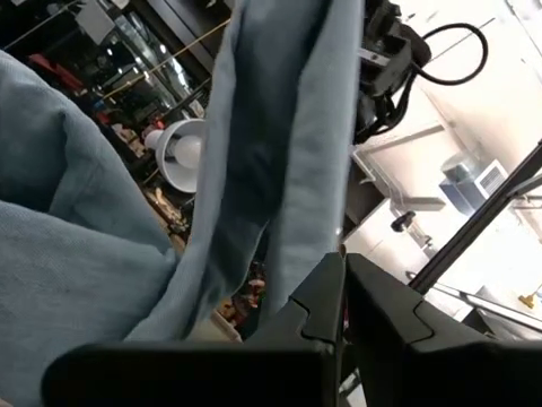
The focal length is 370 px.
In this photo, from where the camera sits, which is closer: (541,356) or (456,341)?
(541,356)

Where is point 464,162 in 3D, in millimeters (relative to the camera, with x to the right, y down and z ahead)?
(1759, -374, 3154)

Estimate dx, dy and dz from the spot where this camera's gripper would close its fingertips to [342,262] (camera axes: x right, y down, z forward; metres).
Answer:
(-0.002, -0.004, -0.013)

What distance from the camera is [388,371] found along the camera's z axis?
0.063m

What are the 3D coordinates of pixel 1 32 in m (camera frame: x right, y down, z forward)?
(-2.730, -1.746, 3.998)

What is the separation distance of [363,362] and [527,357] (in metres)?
0.053

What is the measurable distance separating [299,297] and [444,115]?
369.4cm

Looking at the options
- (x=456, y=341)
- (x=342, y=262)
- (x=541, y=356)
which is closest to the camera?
(x=541, y=356)

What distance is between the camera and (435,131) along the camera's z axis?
138.65 inches

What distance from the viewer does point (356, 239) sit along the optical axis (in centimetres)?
474.5

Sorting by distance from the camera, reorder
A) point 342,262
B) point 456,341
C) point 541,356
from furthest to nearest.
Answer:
1. point 342,262
2. point 456,341
3. point 541,356

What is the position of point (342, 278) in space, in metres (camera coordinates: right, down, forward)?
(0.017, 0.018, 0.085)

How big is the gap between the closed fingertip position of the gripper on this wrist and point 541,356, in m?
0.076

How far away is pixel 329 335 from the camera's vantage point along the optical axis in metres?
0.061

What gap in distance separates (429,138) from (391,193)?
1305 mm

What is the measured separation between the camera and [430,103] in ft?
10.874

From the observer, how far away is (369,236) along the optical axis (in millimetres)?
4753

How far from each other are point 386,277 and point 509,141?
10.878ft

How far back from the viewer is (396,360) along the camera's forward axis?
0.059 meters

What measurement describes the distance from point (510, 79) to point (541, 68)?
2.690 feet

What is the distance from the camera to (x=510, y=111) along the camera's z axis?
8.318 ft

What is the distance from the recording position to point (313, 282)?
8.2 cm

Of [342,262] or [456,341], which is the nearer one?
[456,341]
